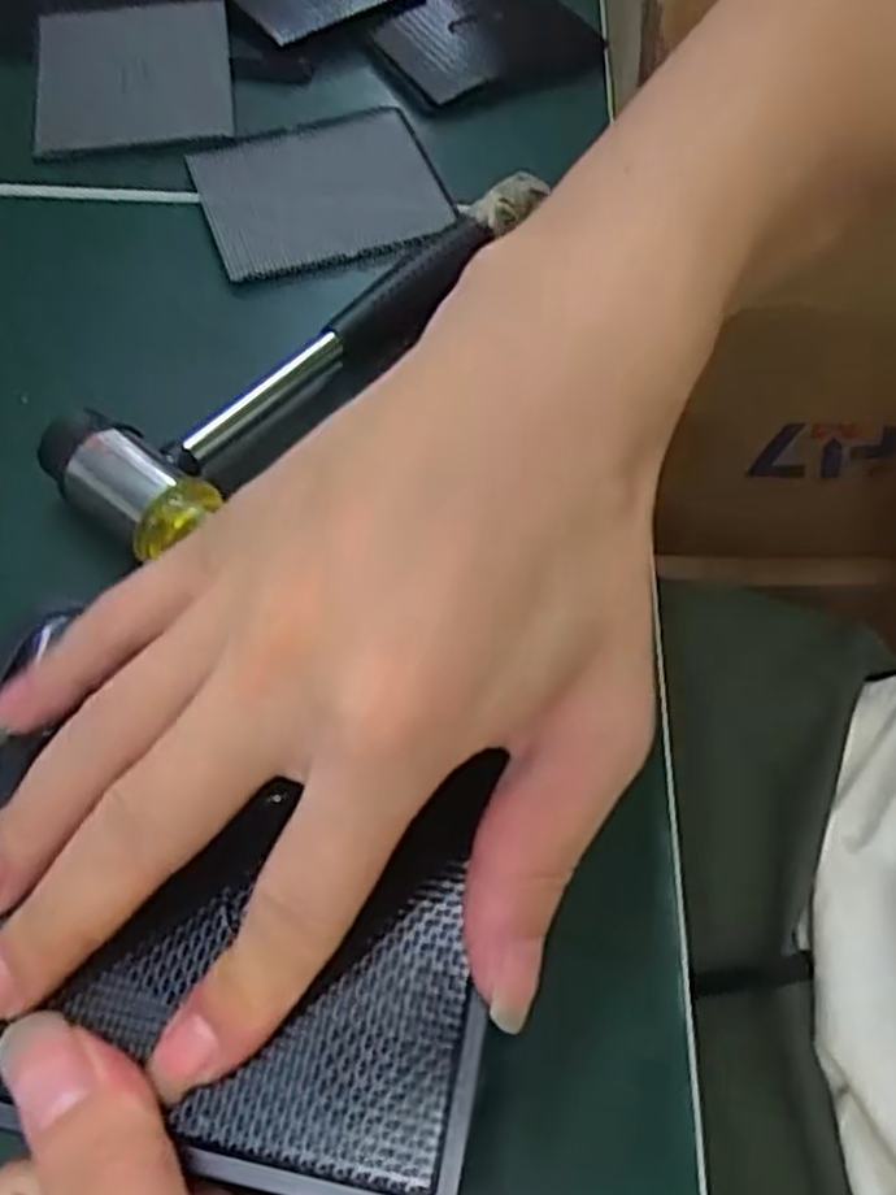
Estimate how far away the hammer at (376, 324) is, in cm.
38.6
